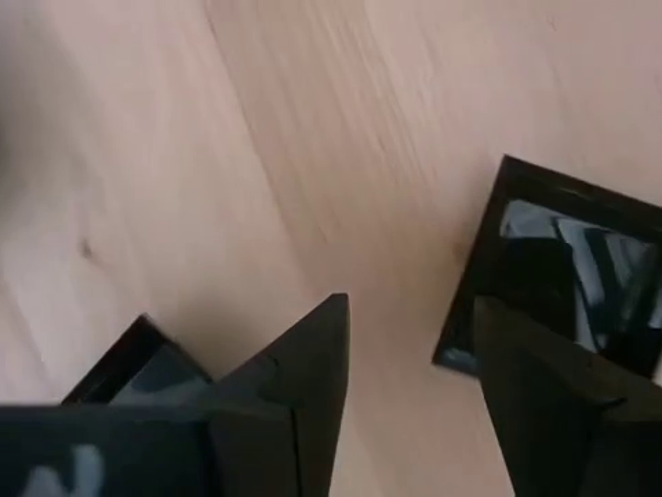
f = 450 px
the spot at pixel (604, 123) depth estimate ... 12.9 cm
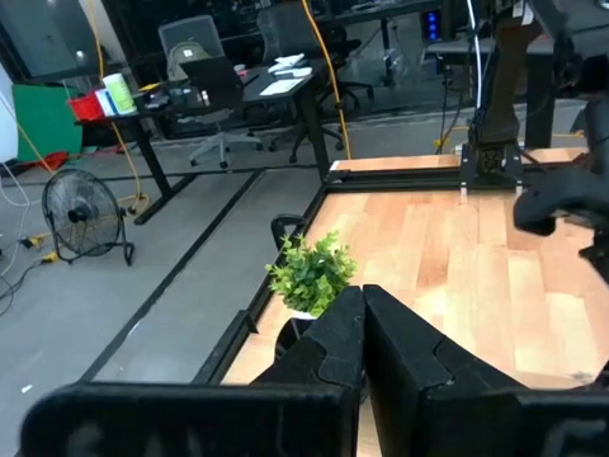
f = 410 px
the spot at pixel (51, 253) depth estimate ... 248.7 cm
